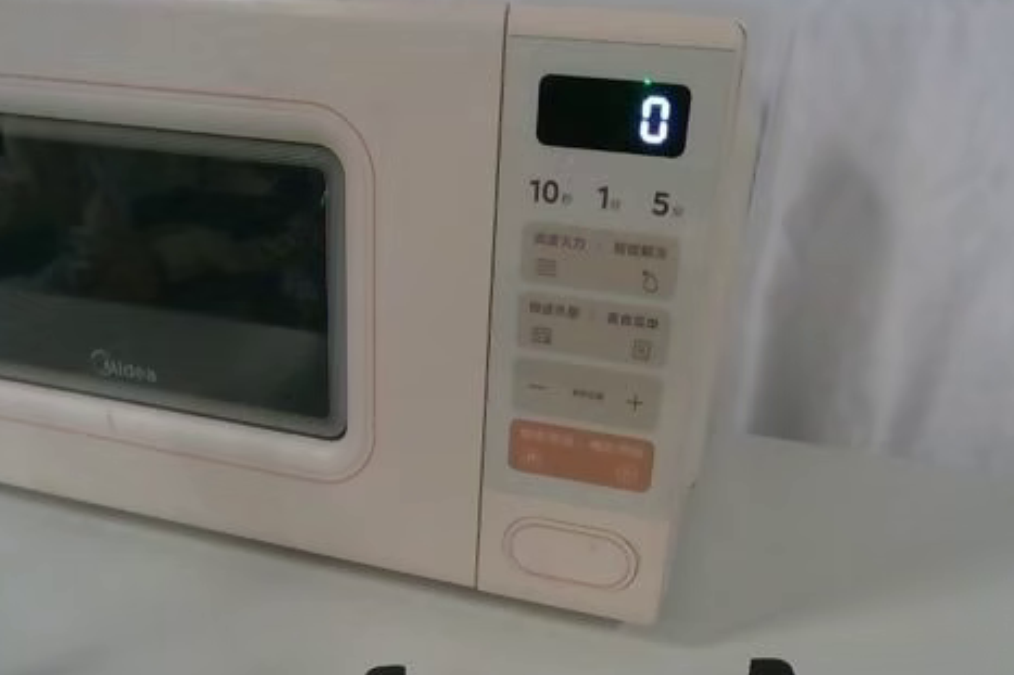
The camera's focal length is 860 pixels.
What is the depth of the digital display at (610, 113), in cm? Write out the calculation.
Physical size ≈ 5.1 cm
Edge pixels: (540, 107), (687, 120)
Apparent size = sqrt((687 - 540)^2 + (120 - 107)^2) = 148 px
Distance from the camera = focal length * physical size / apparent size = 860 * 5.1 / 148 = 29.6 cm
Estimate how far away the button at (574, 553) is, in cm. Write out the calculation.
Physical size ≈ 5.7 cm
Edge pixels: (504, 541), (636, 565)
Apparent size = sqrt((636 - 504)^2 + (565 - 541)^2) = 134 px
Distance from the camera = focal length * physical size / apparent size = 860 * 5.7 / 134 = 36.6 cm
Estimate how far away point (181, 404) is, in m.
0.396
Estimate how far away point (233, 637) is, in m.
0.360
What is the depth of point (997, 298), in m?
0.606
